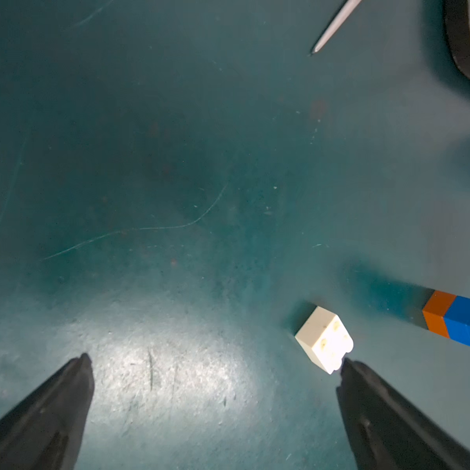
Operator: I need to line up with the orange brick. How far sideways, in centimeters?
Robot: right by 23.2 cm
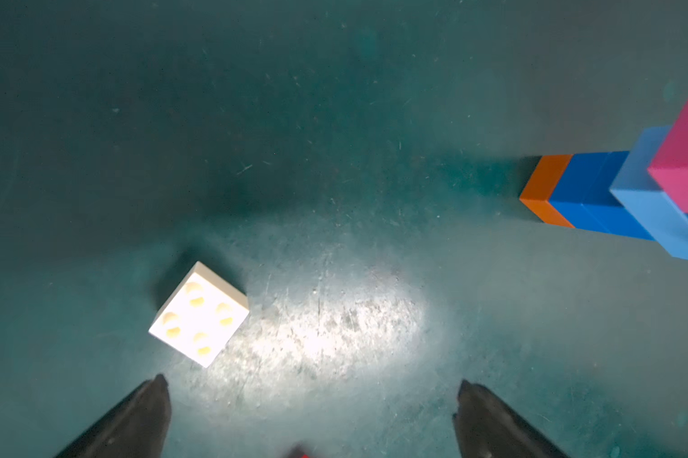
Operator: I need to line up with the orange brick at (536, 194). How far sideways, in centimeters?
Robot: right by 13.5 cm
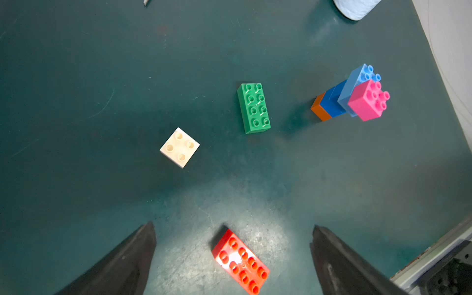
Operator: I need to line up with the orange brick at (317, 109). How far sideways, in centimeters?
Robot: right by 13.4 cm
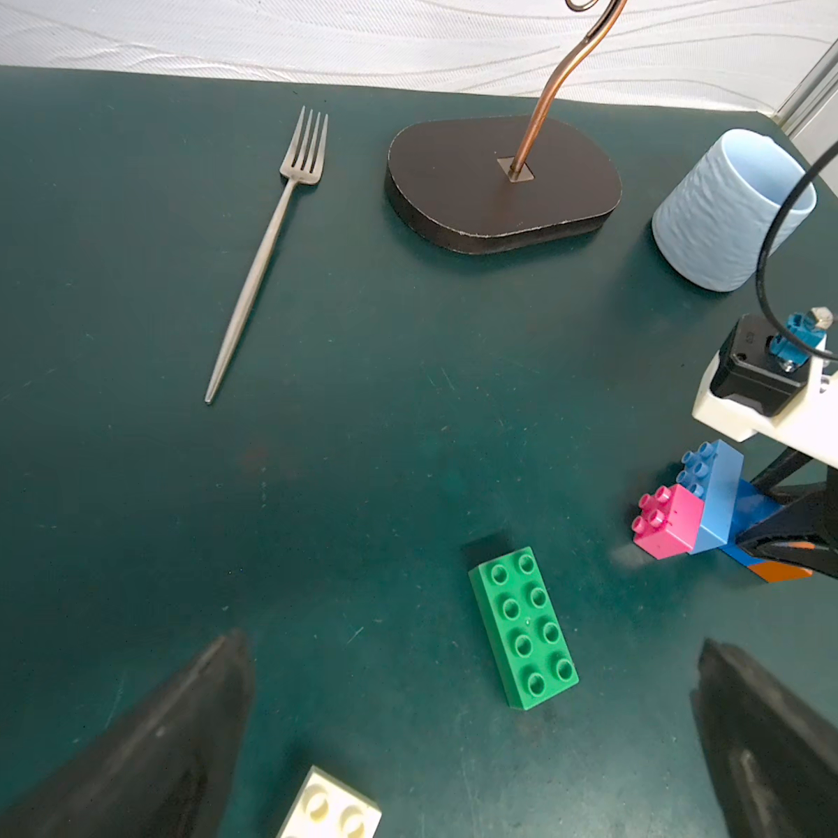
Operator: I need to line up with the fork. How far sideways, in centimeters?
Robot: left by 12.4 cm
